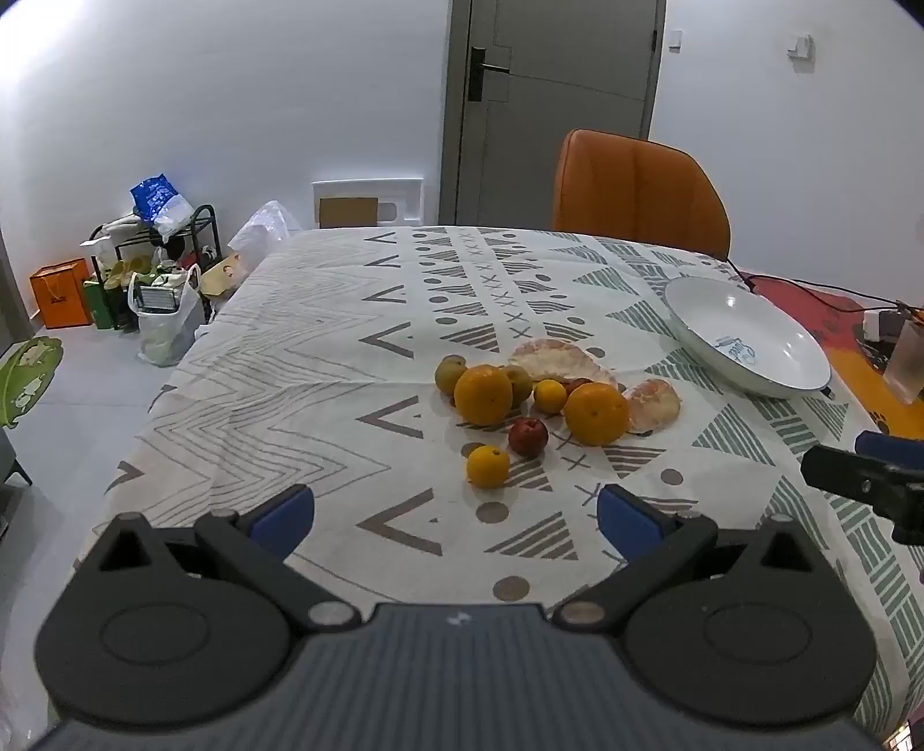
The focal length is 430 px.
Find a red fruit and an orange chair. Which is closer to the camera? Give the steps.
Red fruit: pixel (527, 437), depth: about 26.1 cm
Orange chair: pixel (639, 185), depth: about 82.5 cm
Compare the depths: 26.1 < 82.5
Closer: red fruit
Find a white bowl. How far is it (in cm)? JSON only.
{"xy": [751, 324], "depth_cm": 41.7}
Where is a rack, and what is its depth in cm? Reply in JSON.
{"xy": [206, 211], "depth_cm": 152.3}
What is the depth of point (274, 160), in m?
1.474
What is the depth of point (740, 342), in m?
0.397
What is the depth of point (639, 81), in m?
1.371
